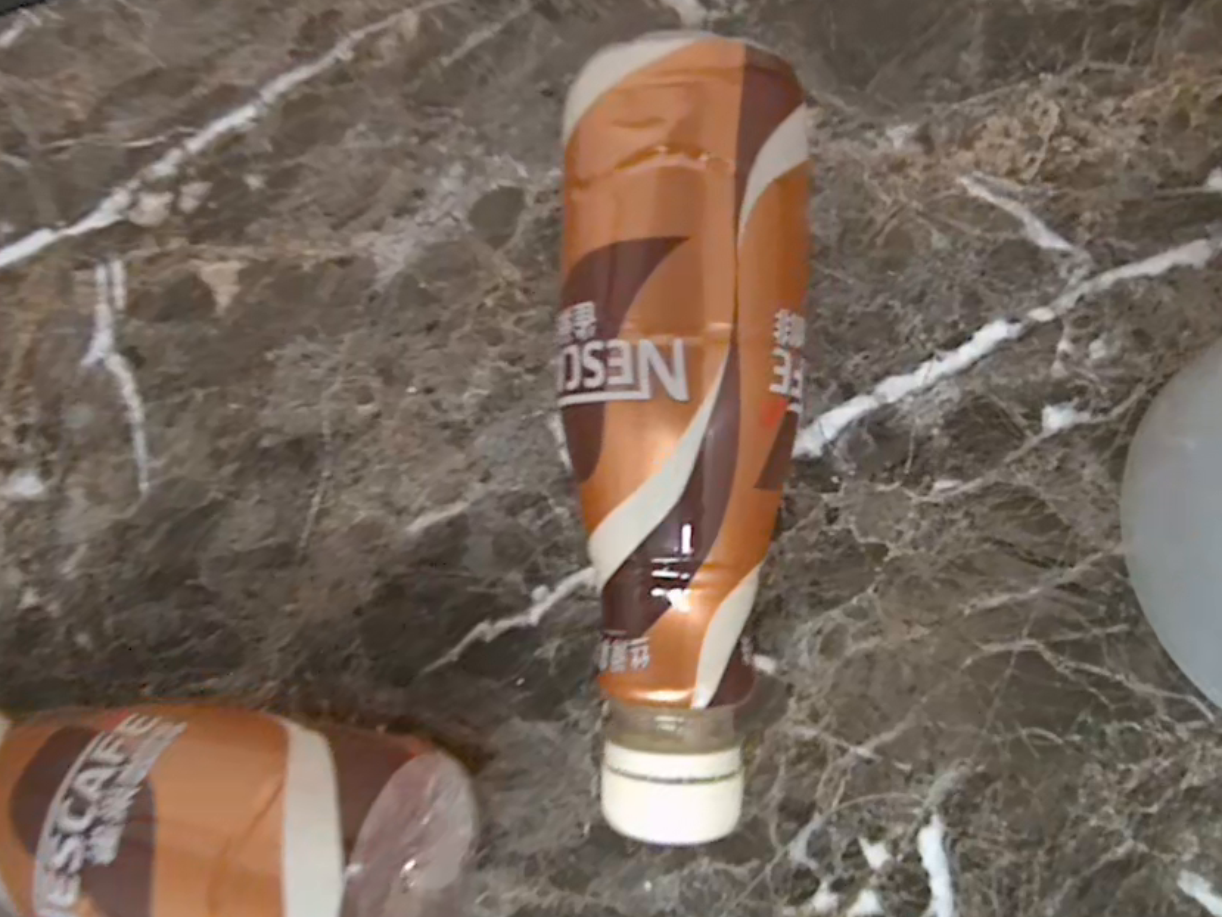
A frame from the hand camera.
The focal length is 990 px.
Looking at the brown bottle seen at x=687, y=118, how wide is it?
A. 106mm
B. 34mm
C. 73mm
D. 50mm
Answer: D
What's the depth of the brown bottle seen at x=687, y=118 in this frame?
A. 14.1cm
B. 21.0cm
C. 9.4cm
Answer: B
